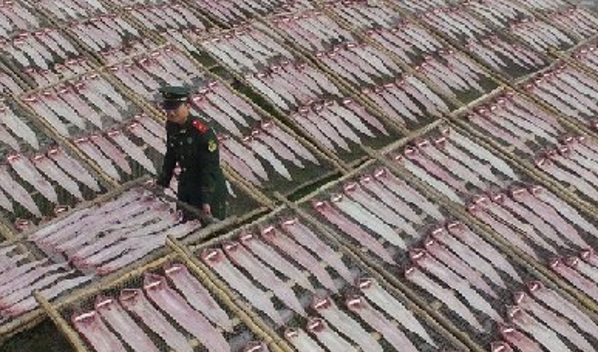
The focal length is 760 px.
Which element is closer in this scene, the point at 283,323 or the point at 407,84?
the point at 283,323

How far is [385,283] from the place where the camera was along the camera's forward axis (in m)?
7.84

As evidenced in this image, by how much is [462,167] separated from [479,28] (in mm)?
6077

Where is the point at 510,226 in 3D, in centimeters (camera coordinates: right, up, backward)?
(244, -60, -938)

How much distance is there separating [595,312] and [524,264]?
84cm

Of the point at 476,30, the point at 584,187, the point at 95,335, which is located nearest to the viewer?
the point at 95,335

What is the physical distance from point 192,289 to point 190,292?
0.04m

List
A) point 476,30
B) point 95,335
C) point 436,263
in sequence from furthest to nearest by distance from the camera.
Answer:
point 476,30
point 436,263
point 95,335

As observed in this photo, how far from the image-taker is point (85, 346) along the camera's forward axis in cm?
637

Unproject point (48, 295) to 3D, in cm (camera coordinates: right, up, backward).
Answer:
(-239, -114, -701)

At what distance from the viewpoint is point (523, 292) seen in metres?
8.35

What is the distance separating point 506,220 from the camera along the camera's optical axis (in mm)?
9430

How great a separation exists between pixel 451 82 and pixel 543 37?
298 cm

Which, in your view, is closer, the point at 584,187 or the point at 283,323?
the point at 283,323

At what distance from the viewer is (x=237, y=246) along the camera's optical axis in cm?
761

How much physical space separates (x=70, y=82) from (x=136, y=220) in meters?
3.53

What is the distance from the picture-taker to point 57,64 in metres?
13.5

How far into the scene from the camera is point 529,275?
8.67 metres

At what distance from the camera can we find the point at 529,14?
53.1ft

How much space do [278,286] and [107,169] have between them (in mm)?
3505

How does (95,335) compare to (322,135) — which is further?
(322,135)

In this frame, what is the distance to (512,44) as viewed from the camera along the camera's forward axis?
1496 cm

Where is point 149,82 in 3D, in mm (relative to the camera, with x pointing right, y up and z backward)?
(-2344, 1446, -11744)
